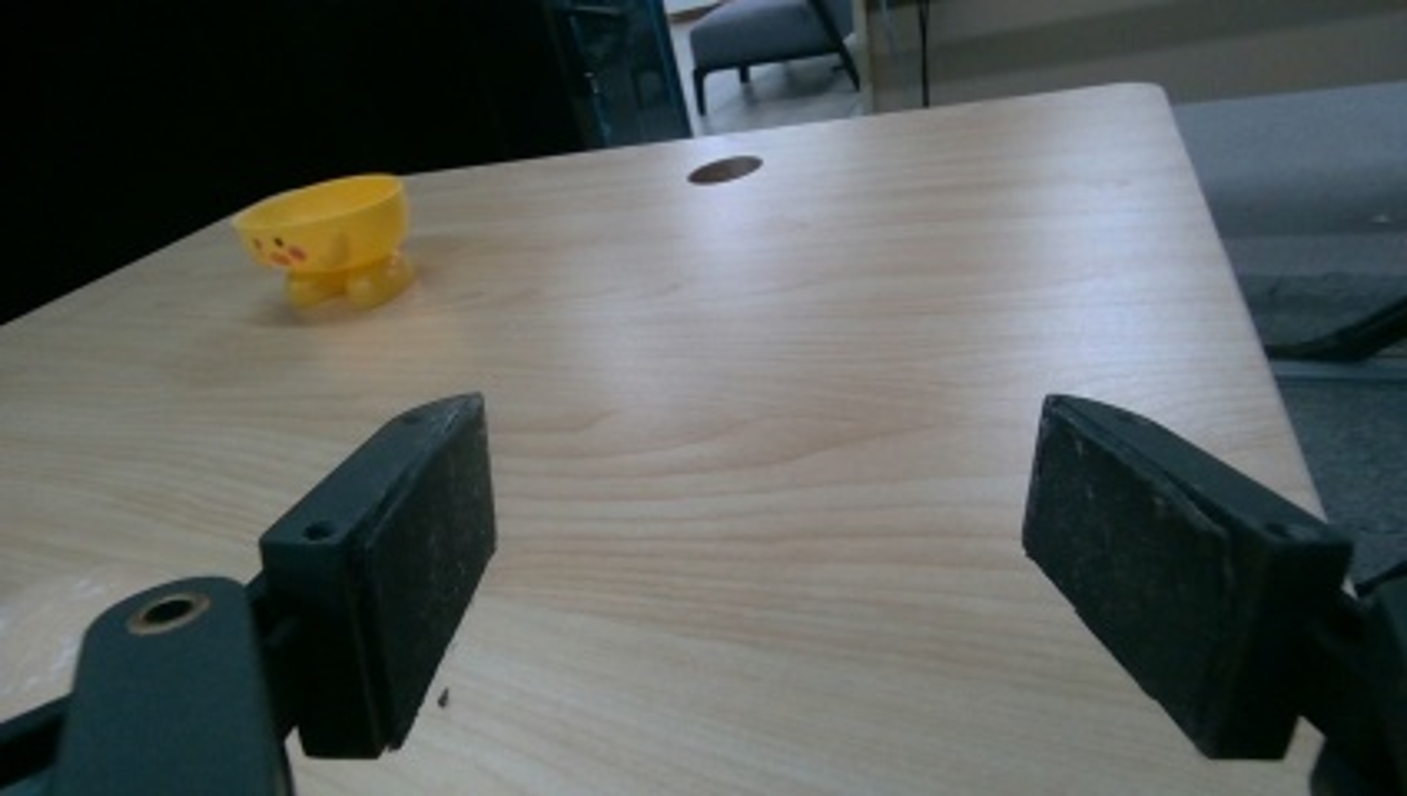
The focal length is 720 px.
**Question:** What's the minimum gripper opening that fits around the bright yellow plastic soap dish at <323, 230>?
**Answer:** 8.8 centimetres

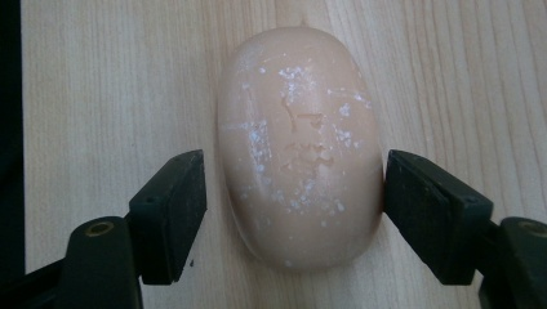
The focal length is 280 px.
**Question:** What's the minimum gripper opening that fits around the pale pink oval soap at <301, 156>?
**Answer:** 4.8 centimetres

